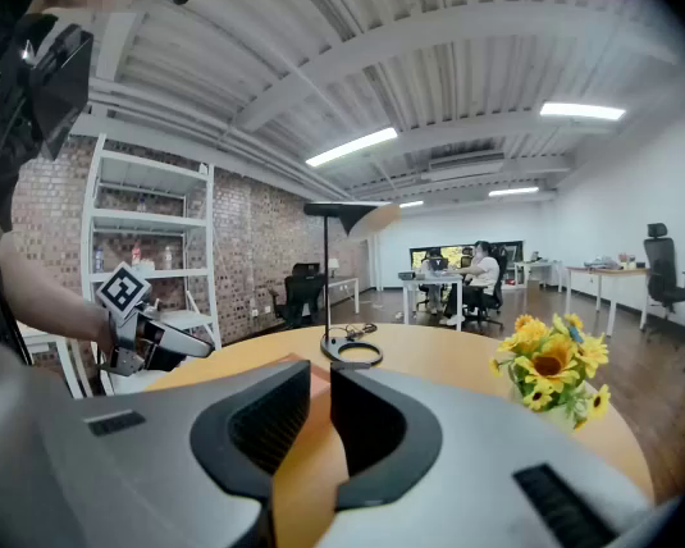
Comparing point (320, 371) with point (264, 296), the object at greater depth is point (264, 296).
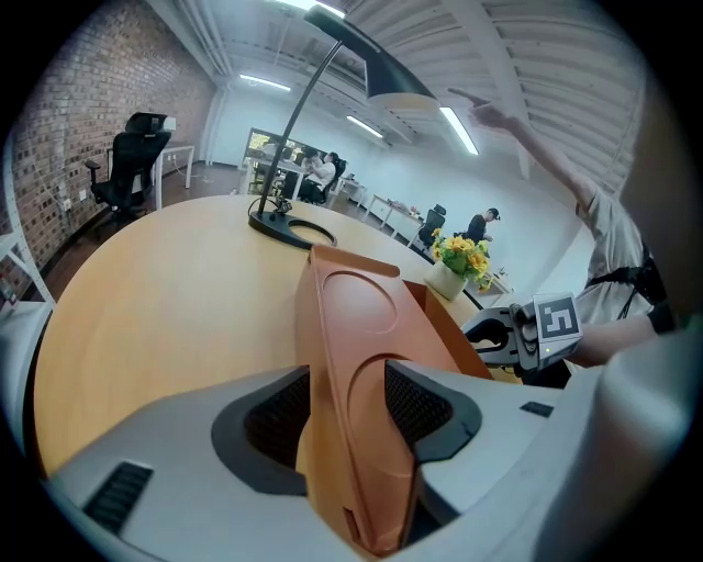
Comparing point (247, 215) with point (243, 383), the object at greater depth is point (247, 215).
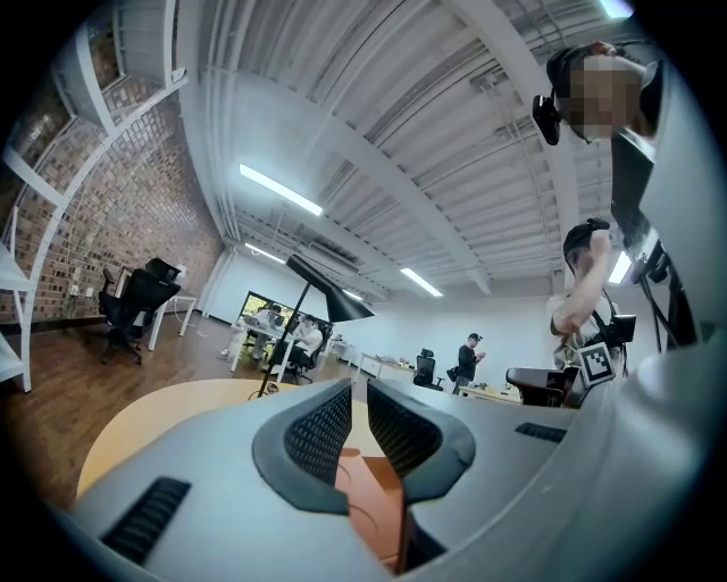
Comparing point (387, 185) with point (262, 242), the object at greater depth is point (262, 242).
